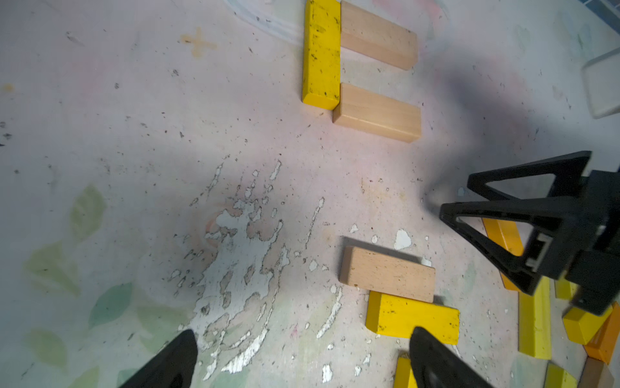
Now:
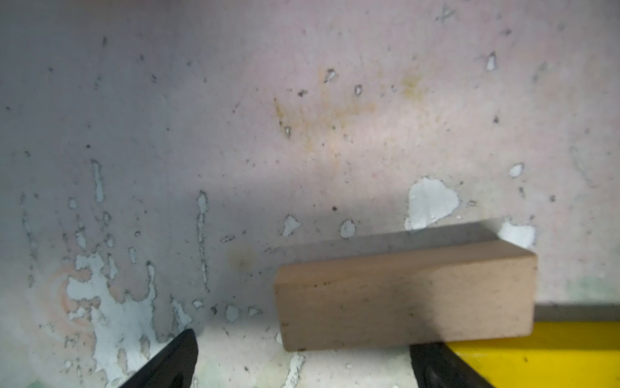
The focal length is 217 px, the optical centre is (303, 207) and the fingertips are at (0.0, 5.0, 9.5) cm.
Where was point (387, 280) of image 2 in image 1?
[393, 261]
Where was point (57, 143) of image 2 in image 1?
[265, 145]
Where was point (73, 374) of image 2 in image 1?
[174, 284]
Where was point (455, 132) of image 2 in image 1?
[412, 217]
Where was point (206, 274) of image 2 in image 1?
[308, 238]
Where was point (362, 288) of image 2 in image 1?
[385, 261]
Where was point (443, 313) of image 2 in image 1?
[409, 283]
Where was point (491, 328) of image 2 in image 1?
[422, 295]
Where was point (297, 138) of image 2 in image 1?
[365, 195]
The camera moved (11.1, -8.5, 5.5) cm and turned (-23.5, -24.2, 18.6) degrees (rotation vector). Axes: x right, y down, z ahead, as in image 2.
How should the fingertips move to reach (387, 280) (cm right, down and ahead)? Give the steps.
Same point in image 1: (393, 261)
Lens distortion: small
Corrected for the turn = (393, 261) rotated by (23.5, 24.2, -18.6) degrees = (538, 111)
Disparity in y = 111 − 280 = -169 px
Pixels from centre = 111 − 207 = -96 px
Depth = (focal length × move down − pixels from centre × move ahead) / disparity = (217 × (-8.5) − (-96) × 5.5) / (-169) = (-1844.5 − (-528)) / (-169) = -1316.5 / (-169) = 7.8 cm
Right of the camera ≈ 3.0 cm
Down from the camera ≈ 2.4 cm
Offset = (right, down, depth) − fingertips = (3.0, 2.4, 7.8) − (0.0, 5.0, 9.5) = (3.0, -2.6, -1.7) cm
Would closing now pinch that exact spot? no
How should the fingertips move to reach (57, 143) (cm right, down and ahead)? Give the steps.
Same point in image 1: (265, 145)
Lens distortion: small
Corrected for the turn = (265, 145) rotated by (23.5, 24.2, -18.6) degrees = (320, 34)
Disparity in x = 320 − 57 = 263 px
Pixels from centre = 320 − 303 = 17 px
Depth = (focal length × move right − pixels from centre × move ahead) / disparity = (217 × 11.1 − 17 × 5.5) / 263 = (2408.7 − 93.5) / 263 = 2315.2 / 263 = 8.8 cm
Right of the camera = (x − centre x) × depth / focal length = (57 − 303) × 8.8 / 217 = -10.0 cm
Down from the camera = (y − centre y) × depth / focal length = (143 − 207) × 8.8 / 217 = -2.6 cm
Offset = (right, down, depth) − fingertips = (-10.0, -2.6, 8.8) − (0.0, 5.0, 9.5) = (-10.0, -7.6, -0.7) cm
Would closing now pinch that exact spot? no
